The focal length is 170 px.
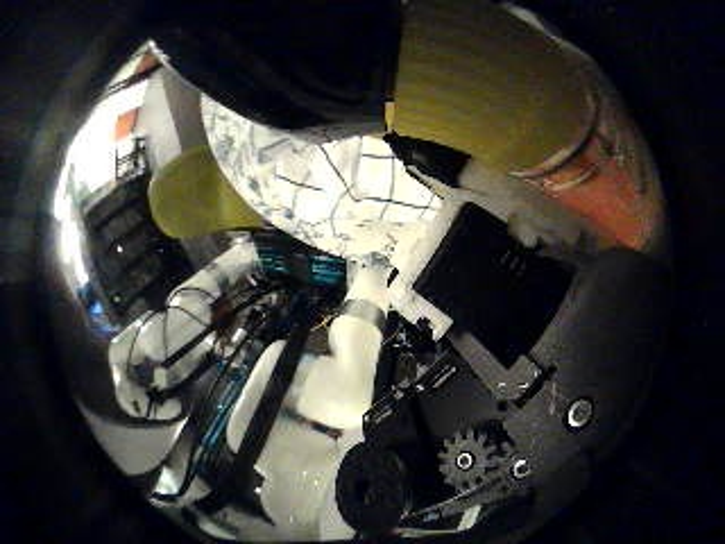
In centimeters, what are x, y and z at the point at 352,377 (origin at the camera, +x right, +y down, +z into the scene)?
(-1.1, 15.4, 21.7)

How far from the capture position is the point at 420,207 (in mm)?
202

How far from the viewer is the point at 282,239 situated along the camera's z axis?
18.28 inches

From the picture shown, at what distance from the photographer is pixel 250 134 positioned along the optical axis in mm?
169

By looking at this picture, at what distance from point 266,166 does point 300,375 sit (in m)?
0.377

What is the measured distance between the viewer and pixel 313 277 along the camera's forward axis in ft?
1.686

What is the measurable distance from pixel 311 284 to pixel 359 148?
43.8 centimetres

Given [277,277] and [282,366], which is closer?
[282,366]

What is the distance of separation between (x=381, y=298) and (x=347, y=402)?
20.1 centimetres

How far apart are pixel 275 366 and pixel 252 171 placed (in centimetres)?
37.4

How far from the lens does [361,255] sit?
1.136 ft

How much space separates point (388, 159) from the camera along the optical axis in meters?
0.172

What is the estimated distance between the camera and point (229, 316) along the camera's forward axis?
355 mm

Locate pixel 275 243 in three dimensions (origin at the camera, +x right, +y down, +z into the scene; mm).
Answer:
(-255, -73, 481)

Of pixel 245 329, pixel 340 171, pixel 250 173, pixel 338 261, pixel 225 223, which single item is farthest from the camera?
pixel 225 223

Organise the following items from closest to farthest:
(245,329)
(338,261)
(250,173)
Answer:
(250,173) < (338,261) < (245,329)

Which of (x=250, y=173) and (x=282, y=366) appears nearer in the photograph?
(x=282, y=366)

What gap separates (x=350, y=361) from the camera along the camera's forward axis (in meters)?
0.233

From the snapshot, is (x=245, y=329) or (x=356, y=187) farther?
(x=245, y=329)

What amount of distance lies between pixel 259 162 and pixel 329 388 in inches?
16.62

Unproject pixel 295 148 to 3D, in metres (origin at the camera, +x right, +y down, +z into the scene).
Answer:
(-0.095, -0.175, 0.210)

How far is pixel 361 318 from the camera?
290mm

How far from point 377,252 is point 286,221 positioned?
0.676 feet
